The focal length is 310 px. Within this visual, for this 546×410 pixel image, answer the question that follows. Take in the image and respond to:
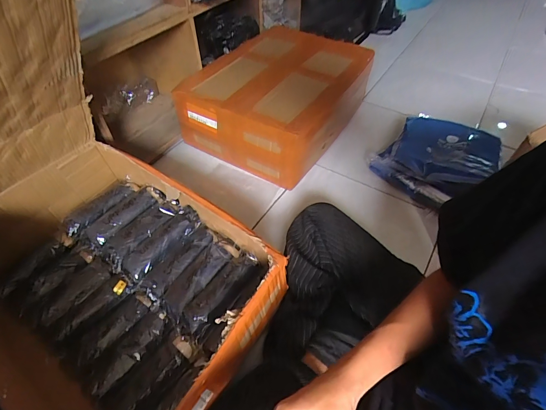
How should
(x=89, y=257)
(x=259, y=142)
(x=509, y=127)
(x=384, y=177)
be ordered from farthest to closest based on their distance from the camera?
(x=509, y=127), (x=384, y=177), (x=259, y=142), (x=89, y=257)

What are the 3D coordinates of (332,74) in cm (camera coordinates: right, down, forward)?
(18.7, -41.0, 96.9)

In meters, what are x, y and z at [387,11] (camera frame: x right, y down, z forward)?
(0.552, -0.932, 1.486)

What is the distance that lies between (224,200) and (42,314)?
1.557ft

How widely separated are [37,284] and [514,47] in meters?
1.976

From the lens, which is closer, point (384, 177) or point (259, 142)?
point (259, 142)

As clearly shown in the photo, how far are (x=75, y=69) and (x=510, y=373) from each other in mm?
663

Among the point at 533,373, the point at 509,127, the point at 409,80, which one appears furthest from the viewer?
the point at 409,80

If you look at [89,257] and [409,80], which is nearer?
[89,257]

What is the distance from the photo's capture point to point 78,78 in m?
0.528

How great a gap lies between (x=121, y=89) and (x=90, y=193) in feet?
1.167

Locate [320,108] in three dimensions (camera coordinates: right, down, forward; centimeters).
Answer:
(12.0, -24.5, 78.2)

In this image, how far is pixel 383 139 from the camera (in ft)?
3.186

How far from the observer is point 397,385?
385mm

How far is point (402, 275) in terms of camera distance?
55.6 centimetres

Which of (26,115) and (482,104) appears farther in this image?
(482,104)

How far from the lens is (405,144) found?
0.843 meters

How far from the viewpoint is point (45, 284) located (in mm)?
635

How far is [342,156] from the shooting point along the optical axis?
0.927m

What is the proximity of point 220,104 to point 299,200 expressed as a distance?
0.321 m

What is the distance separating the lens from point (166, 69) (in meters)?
0.980

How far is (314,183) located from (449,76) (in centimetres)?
112.7

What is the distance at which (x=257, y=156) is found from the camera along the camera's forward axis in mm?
807
